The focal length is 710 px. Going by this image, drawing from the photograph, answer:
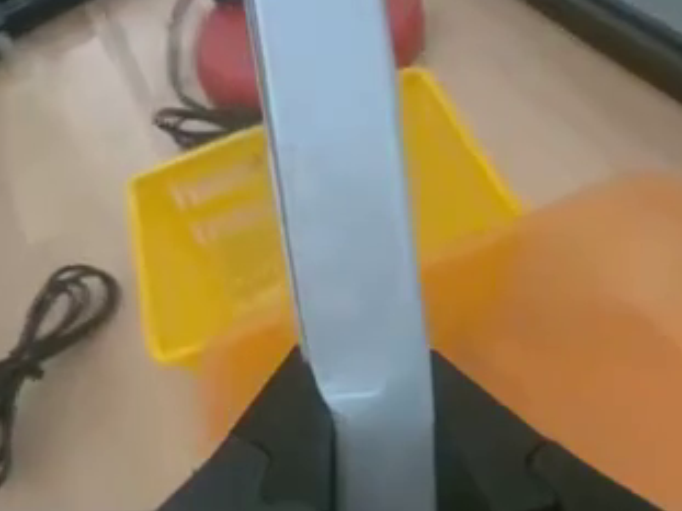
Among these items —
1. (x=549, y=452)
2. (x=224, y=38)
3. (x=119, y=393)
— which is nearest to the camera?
(x=549, y=452)

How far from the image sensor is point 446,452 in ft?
0.24

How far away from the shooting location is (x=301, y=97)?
8.8cm

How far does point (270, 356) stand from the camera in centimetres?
27.6

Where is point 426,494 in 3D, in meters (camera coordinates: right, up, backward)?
(0.010, -0.027, -0.081)

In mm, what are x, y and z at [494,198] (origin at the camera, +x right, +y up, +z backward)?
(61, 23, -291)

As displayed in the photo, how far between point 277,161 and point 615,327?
0.24 metres

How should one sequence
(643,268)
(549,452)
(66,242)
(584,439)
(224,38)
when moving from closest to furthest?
(549,452) → (584,439) → (643,268) → (66,242) → (224,38)

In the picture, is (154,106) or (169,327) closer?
(169,327)

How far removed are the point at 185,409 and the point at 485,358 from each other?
0.14 metres

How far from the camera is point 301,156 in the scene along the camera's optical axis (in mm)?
88

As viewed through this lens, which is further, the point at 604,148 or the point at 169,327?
the point at 604,148

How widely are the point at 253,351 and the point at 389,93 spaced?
19.7cm

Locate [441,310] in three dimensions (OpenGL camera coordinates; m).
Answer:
(0.041, -0.022, -0.292)

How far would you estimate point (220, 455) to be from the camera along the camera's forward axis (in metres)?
0.07

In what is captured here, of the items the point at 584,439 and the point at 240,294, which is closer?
the point at 584,439

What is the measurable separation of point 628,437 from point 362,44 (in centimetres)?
22.7

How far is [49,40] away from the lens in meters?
0.56

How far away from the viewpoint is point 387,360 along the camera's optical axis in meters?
0.09

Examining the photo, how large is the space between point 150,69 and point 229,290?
226mm

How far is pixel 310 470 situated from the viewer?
0.216 ft

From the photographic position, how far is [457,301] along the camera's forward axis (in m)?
0.29

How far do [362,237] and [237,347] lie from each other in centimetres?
18.9
